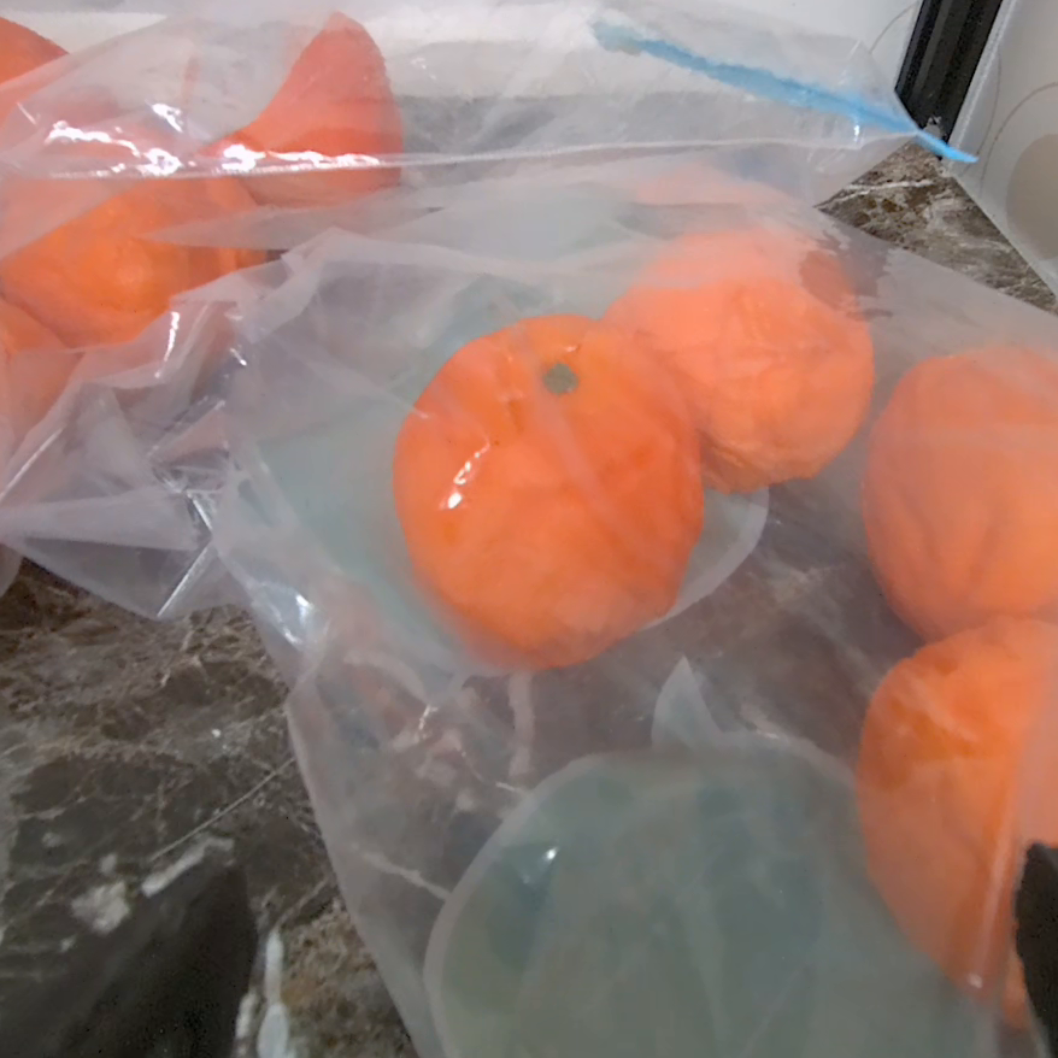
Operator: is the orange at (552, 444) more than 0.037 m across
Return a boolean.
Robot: true
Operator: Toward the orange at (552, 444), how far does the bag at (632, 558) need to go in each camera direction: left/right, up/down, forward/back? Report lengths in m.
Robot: 0.015 to the left, 0.022 up, 0.006 back
